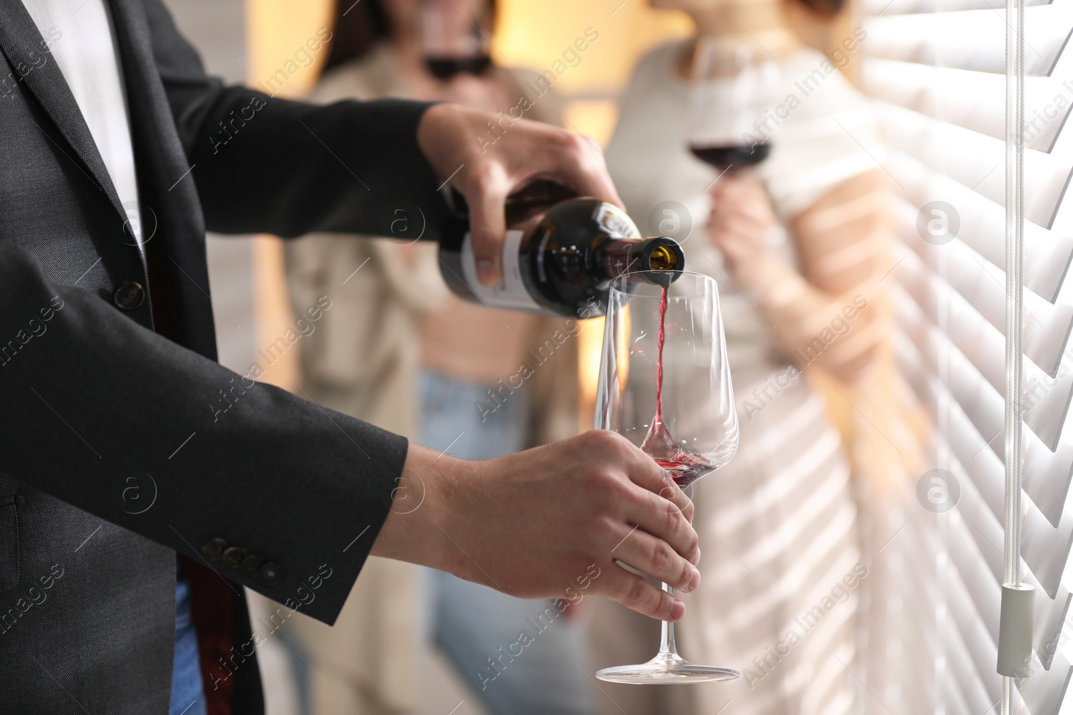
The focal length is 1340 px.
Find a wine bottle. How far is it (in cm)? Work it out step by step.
Position in the image: (556, 256)
Edge pixels: (440, 261), (681, 252)
Size in the image = sqrt((681 - 440)**2 + (261 - 252)**2) = 241 px
Actual size ~ 15.4 cm
Distance from the camera = focal length * actual size / size in the image = 1340 * 15.4 / 241 = 85.6 cm
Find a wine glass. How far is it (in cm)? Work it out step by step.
Position in the image: (668, 407)
Edge pixels: (665, 275), (675, 680)
Size in the image = sqrt((675 - 665)**2 + (680 - 275)**2) = 405 px
Actual size ~ 21.1 cm
Distance from the camera = focal length * actual size / size in the image = 1340 * 21.1 / 405 = 69.8 cm
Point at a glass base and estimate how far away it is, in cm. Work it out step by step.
Position in the image: (666, 672)
Edge pixels: (597, 672), (740, 673)
Size in the image = sqrt((740 - 597)**2 + (673 - 672)**2) = 143 px
Actual size ~ 7.6 cm
Distance from the camera = focal length * actual size / size in the image = 1340 * 7.6 / 143 = 71.2 cm
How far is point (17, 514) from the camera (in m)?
0.738
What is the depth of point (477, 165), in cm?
85.1
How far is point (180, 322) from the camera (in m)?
0.841
